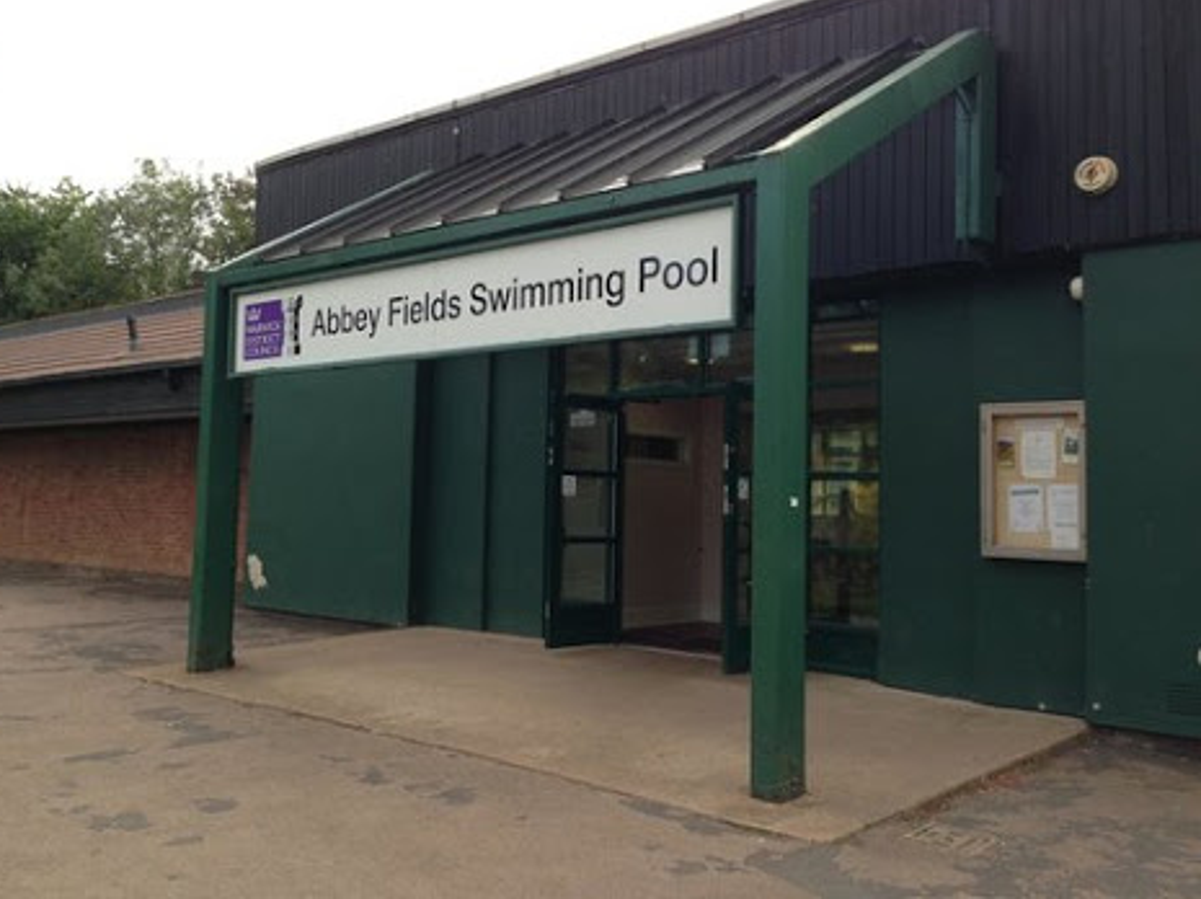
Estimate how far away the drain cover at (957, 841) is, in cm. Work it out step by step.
Endpoints: (908, 832), (994, 848)
True span ≈ 37.5 cm
Apparent span = √((994 - 908)² + (848 - 832)²) = 87 px
Focal length ≈ 1210 px
Depth = focal length · true span / apparent span = 1210 · 37.5 / 87 = 521.6 cm
